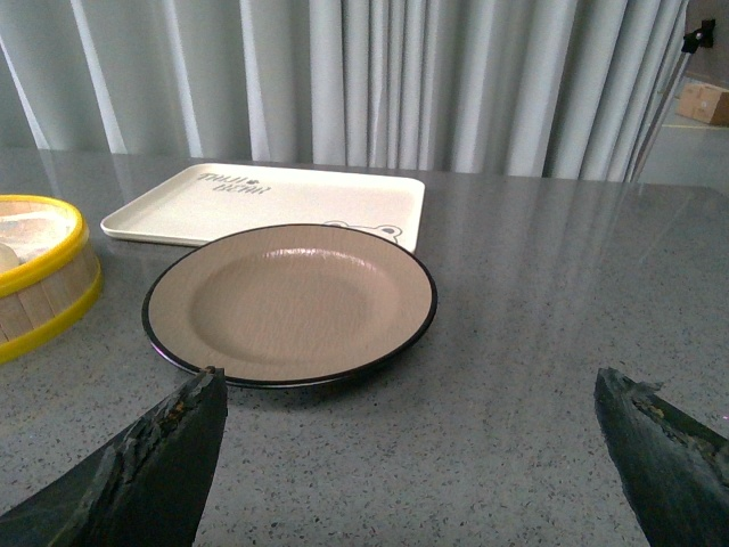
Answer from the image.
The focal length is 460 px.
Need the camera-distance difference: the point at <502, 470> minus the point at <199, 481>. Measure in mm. 181 mm
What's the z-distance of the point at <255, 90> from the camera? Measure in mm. 716 mm
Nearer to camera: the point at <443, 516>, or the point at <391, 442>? the point at <443, 516>
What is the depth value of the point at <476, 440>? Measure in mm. 287 mm
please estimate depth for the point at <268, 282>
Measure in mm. 406 mm
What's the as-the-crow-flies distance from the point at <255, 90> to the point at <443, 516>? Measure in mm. 673 mm
